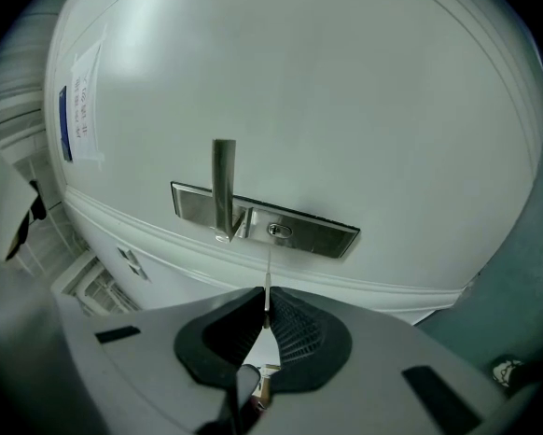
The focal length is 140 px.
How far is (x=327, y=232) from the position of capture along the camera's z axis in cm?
20.2

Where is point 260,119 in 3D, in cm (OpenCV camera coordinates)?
(-1.2, -11.4, 14.6)

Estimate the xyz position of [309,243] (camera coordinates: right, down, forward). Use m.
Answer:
(0.060, 0.041, 0.217)

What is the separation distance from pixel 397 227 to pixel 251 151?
0.252m

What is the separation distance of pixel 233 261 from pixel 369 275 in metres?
0.291

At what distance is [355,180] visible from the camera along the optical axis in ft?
0.539

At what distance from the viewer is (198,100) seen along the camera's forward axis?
13.8cm

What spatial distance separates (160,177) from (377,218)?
362 millimetres

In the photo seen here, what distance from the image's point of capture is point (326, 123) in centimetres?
13.7

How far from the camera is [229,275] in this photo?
0.292m

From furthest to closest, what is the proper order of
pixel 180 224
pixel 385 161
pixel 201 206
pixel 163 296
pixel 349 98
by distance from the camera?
pixel 163 296, pixel 180 224, pixel 201 206, pixel 385 161, pixel 349 98

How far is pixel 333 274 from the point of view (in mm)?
262

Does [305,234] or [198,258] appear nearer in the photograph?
[305,234]

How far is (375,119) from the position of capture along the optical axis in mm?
121

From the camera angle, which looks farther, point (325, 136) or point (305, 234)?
point (305, 234)

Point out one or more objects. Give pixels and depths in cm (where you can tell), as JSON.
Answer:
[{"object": "key", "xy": [267, 278]}, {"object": "keyhole", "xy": [279, 231], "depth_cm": 21.2}]

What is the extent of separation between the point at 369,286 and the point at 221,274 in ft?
1.119

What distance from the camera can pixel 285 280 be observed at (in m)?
0.281
